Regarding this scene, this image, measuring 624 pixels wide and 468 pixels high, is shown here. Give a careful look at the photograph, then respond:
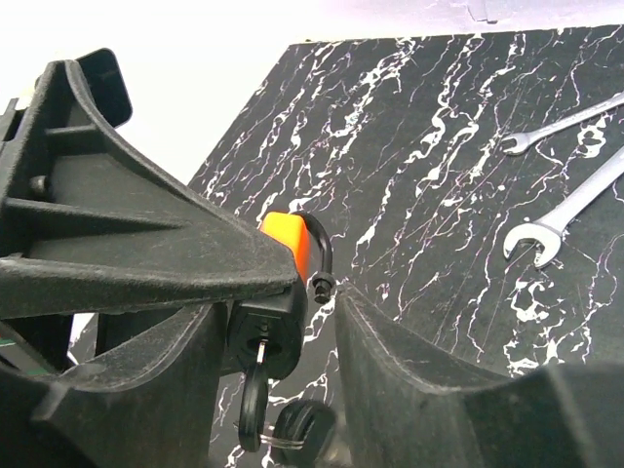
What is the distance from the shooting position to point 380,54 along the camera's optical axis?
70.1 centimetres

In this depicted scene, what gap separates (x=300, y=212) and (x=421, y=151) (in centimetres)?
17.6

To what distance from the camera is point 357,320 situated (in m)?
0.109

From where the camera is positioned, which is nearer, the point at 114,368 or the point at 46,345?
the point at 114,368

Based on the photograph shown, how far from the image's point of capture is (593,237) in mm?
403

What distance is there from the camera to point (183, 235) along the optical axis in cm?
11.8

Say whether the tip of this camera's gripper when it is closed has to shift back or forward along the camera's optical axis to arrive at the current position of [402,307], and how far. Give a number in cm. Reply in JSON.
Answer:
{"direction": "forward", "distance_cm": 29.8}

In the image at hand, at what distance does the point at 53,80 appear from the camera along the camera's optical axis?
0.140m

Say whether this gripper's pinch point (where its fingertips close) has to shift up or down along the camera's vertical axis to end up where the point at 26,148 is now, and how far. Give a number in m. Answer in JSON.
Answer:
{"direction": "up", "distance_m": 0.044}

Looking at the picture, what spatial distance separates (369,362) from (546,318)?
354 millimetres

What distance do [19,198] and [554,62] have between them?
60.3 centimetres

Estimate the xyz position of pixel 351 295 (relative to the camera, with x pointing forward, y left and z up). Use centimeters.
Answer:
(13.1, -1.2, -1.9)

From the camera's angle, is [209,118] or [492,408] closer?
[492,408]

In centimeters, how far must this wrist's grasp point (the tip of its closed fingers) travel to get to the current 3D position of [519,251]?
35.4

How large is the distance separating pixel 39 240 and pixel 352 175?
0.491 m

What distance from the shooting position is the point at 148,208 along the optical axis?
0.407ft

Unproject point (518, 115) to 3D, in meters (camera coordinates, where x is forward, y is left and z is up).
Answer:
(0.516, -0.243, 0.140)

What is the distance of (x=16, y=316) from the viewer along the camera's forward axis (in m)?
0.101

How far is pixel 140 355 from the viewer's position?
82mm

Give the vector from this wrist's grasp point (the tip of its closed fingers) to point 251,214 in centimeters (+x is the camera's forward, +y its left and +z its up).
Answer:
(48.0, 7.4, 4.9)

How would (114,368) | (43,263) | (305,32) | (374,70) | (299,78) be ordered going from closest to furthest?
(114,368)
(43,263)
(374,70)
(299,78)
(305,32)

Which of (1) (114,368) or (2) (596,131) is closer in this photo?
(1) (114,368)

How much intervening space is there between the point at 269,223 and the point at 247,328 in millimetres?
37

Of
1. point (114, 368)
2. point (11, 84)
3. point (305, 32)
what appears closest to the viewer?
point (114, 368)

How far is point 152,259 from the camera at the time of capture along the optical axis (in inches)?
4.40

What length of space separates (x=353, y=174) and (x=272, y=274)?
1.568 ft

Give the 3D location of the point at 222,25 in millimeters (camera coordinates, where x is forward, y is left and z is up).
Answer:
(756, 162, 377)
